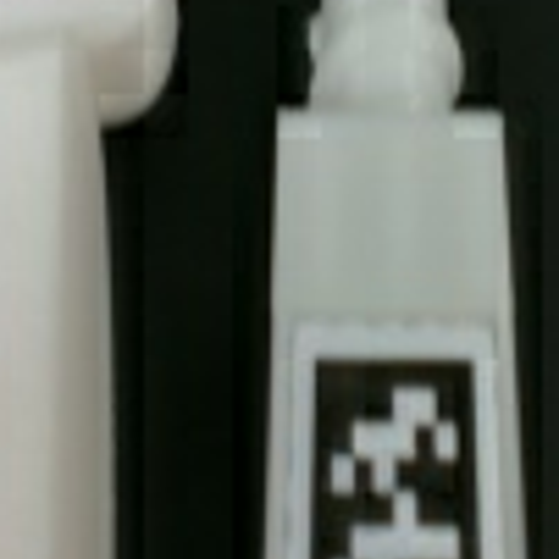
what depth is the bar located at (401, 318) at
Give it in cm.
10.7 cm
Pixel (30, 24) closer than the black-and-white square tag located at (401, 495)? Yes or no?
no
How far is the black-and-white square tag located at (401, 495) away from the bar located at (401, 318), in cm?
1.3 cm
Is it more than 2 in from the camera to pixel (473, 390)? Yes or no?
yes
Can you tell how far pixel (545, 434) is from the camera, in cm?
13.4 cm
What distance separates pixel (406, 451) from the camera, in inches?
4.0 in
